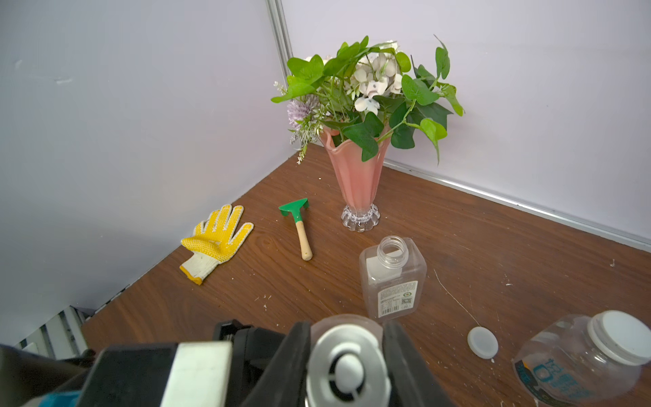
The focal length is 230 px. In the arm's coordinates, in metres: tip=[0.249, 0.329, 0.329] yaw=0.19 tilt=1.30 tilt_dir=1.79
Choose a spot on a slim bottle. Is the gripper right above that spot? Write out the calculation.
Slim bottle: pixel (580, 359)
Going straight down, the gripper lands at: (338, 335)
Offset right in the picture ≈ 0.239 m
Offset up in the picture ≈ 0.042 m, after correcting for the viewing angle (in raw pixels, the point is below the landing spot)
Picture right, in the arm's axes = (cos(yaw), sin(yaw)) = (cos(0.19), sin(0.19)) = (0.982, 0.189)
Picture up, in the arm's axes = (-sin(yaw), cos(yaw)) = (-0.189, 0.982)
Move = offset right × picture right + offset up × picture up = 0.239 × (0.982, 0.189) + 0.042 × (-0.189, 0.982) = (0.227, 0.086) m
Target = tip + move = (0.249, 0.329) + (0.227, 0.086) = (0.476, 0.415) m
Length of the move = √(0.227² + 0.086²) = 0.243 m
Lined up (within 0.02 m)? 0.243 ≥ 0.02, so no
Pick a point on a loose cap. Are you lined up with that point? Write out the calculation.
Loose cap: pixel (482, 342)
Going straight down, the gripper lands at: (338, 335)
Offset right in the picture ≈ 0.196 m
Offset up in the picture ≈ 0.095 m, after correcting for the viewing angle (in raw pixels, the point is below the landing spot)
Picture right, in the arm's axes = (cos(yaw), sin(yaw)) = (cos(0.19), sin(0.19)) = (0.982, 0.189)
Picture up, in the arm's axes = (-sin(yaw), cos(yaw)) = (-0.189, 0.982)
Move = offset right × picture right + offset up × picture up = 0.196 × (0.982, 0.189) + 0.095 × (-0.189, 0.982) = (0.175, 0.130) m
Target = tip + move = (0.249, 0.329) + (0.175, 0.130) = (0.424, 0.459) m
Length of the move = √(0.175² + 0.130²) = 0.218 m
Lined up (within 0.02 m)? 0.218 ≥ 0.02, so no
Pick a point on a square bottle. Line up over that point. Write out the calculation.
Square bottle: pixel (390, 282)
Going straight down, the gripper lands at: (338, 335)
Offset right in the picture ≈ 0.055 m
Offset up in the picture ≈ 0.134 m
Picture right, in the arm's axes = (cos(yaw), sin(yaw)) = (cos(0.19), sin(0.19)) = (0.982, 0.189)
Picture up, in the arm's axes = (-sin(yaw), cos(yaw)) = (-0.189, 0.982)
Move = offset right × picture right + offset up × picture up = 0.055 × (0.982, 0.189) + 0.134 × (-0.189, 0.982) = (0.029, 0.142) m
Target = tip + move = (0.249, 0.329) + (0.029, 0.142) = (0.278, 0.471) m
Length of the move = √(0.029² + 0.142²) = 0.145 m
Lined up before moving (within 0.02 m)? 0.145 ≥ 0.02, so no
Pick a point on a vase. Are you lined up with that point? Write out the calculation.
Vase: pixel (355, 182)
Going straight down, the gripper lands at: (338, 335)
Offset right in the picture ≈ 0.018 m
Offset up in the picture ≈ 0.332 m
Picture right, in the arm's axes = (cos(yaw), sin(yaw)) = (cos(0.19), sin(0.19)) = (0.982, 0.189)
Picture up, in the arm's axes = (-sin(yaw), cos(yaw)) = (-0.189, 0.982)
Move = offset right × picture right + offset up × picture up = 0.018 × (0.982, 0.189) + 0.332 × (-0.189, 0.982) = (-0.045, 0.329) m
Target = tip + move = (0.249, 0.329) + (-0.045, 0.329) = (0.204, 0.658) m
Length of the move = √((-0.045)² + 0.329²) = 0.332 m
Lined up (within 0.02 m)? 0.332 ≥ 0.02, so no
